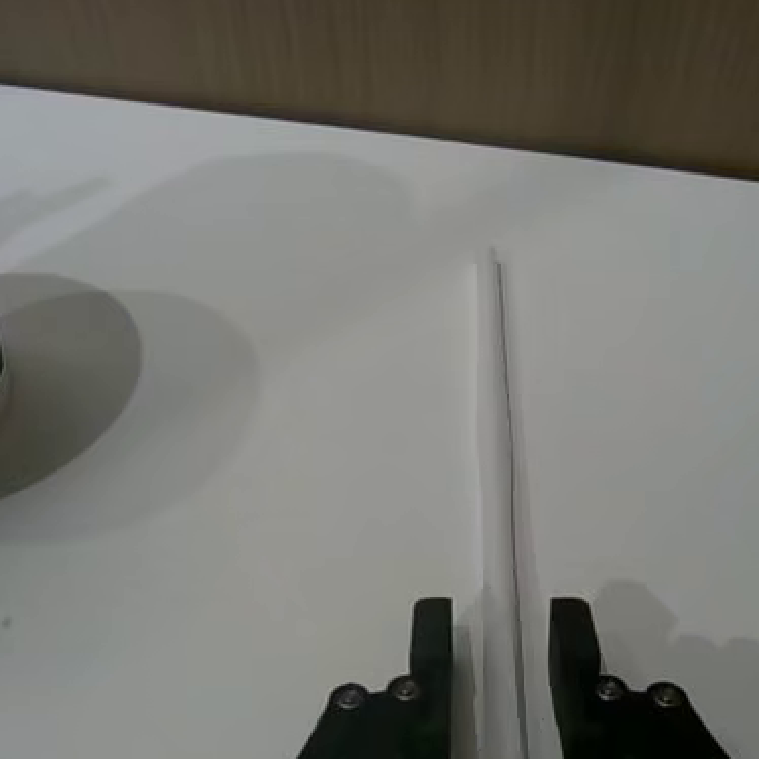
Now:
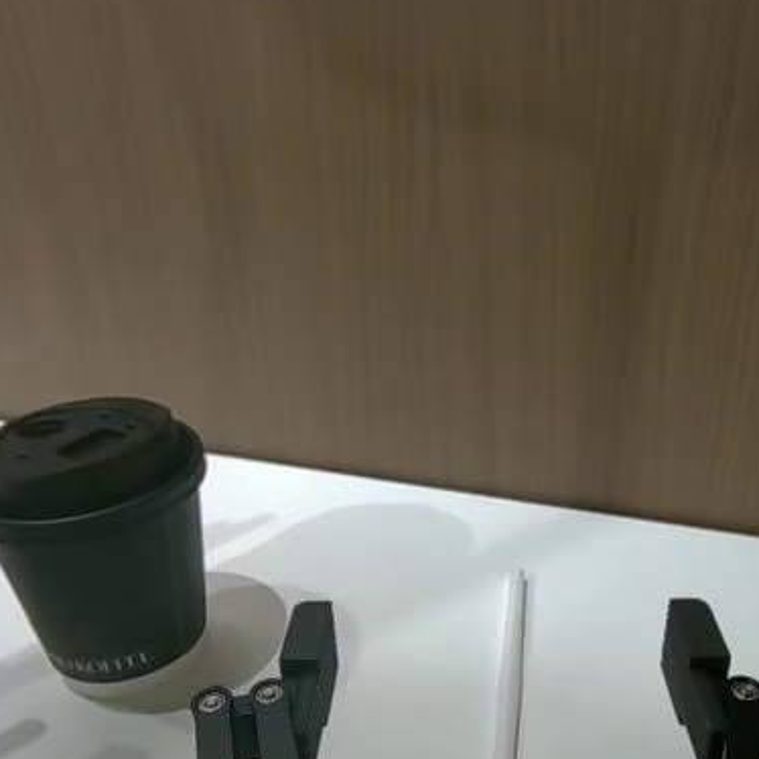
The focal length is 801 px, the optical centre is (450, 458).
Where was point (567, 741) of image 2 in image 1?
[589, 510]
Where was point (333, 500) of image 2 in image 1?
[196, 152]
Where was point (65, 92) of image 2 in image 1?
out of view
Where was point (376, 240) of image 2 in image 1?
out of view
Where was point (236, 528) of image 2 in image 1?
[47, 202]
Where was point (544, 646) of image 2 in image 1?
[538, 364]
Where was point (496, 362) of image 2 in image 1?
out of view
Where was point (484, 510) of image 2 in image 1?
[424, 159]
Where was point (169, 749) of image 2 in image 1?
out of view
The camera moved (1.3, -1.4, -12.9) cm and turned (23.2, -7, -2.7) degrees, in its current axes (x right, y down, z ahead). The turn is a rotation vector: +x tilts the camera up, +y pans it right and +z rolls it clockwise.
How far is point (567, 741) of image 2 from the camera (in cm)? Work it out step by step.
In image 1: (589, 510)
Lens distortion: small
Without the rotation = (589, 510) rotated by (-23.2, 7, 2.7) degrees = (706, 883)
Parallax in y = 883 - 741 = 142 px
Pixels from centre = 883 - 458 = 425 px
Depth = (focal length × move down - pixels from centre × move ahead) / parallax = (801 × (-1.4) - 425 × (-12.9)) / 142 = (-1121.4 - (-5482.5)) / 142 = 4361.1 / 142 = 30.7 cm
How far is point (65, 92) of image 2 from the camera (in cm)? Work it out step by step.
In image 1: out of view, so can't triangulate
Estimated depth ≈ 43.1 cm
